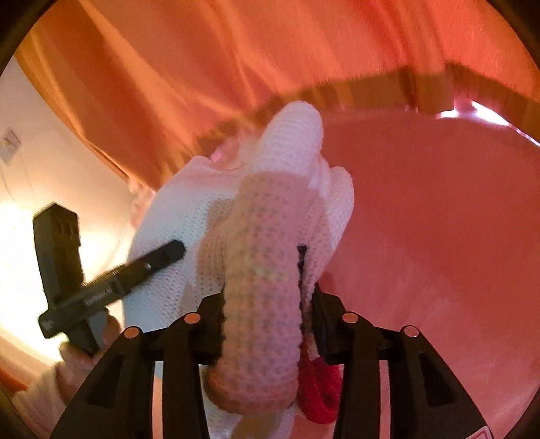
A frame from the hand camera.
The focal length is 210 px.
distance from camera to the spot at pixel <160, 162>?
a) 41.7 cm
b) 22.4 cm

a

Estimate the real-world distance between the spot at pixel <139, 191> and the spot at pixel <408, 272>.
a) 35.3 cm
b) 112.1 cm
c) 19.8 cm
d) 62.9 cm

d

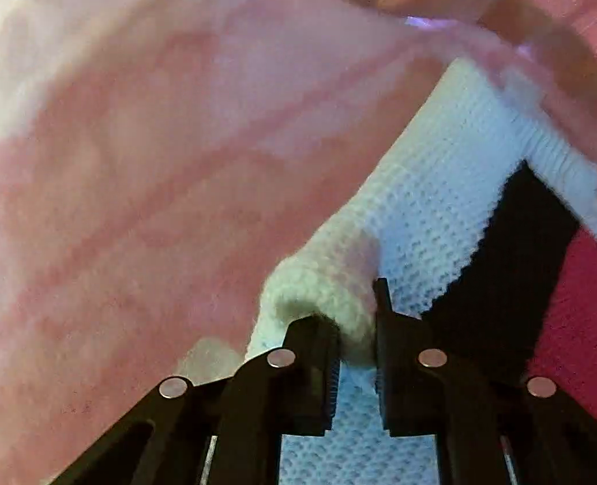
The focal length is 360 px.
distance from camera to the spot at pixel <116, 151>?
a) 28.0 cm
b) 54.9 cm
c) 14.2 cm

c

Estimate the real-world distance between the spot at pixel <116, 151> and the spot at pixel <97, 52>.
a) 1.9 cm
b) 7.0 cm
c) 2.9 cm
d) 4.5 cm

b

